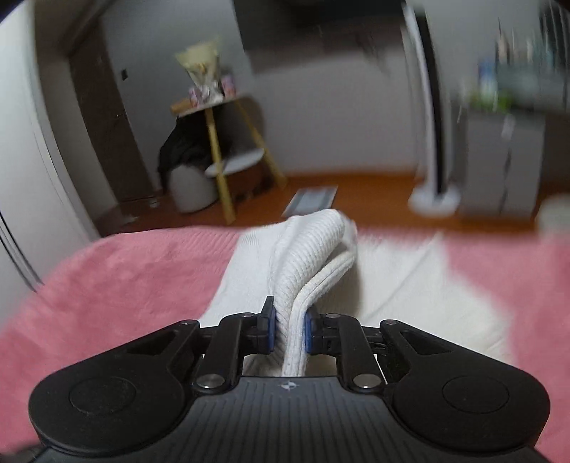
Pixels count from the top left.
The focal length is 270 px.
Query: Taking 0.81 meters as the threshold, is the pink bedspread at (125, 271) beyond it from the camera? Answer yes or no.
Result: no
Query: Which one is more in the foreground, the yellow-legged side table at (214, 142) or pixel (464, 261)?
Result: pixel (464, 261)
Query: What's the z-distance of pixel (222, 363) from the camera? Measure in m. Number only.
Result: 0.064
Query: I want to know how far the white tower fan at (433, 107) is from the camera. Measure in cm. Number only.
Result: 100.0
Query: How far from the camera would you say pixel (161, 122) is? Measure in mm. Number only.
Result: 1889
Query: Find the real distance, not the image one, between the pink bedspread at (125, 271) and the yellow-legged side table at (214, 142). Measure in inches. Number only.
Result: 48.9
